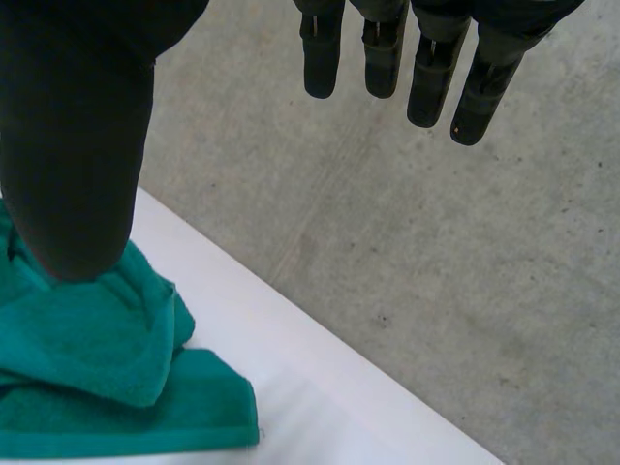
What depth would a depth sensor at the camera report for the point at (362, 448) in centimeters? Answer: Approx. 46.3 centimeters.
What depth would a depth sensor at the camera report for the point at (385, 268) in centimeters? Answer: Approx. 65.0 centimeters.
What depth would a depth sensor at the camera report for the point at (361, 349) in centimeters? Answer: Approx. 66.9 centimeters.
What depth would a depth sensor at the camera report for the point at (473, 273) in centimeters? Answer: Approx. 59.6 centimeters.
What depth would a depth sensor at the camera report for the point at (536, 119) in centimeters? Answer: Approx. 55.7 centimeters.
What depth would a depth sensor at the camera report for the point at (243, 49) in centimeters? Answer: Approx. 74.7 centimeters.
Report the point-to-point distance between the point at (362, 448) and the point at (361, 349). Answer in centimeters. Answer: Approx. 21.6 centimeters.
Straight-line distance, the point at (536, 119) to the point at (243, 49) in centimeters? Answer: Approx. 53.4 centimeters.
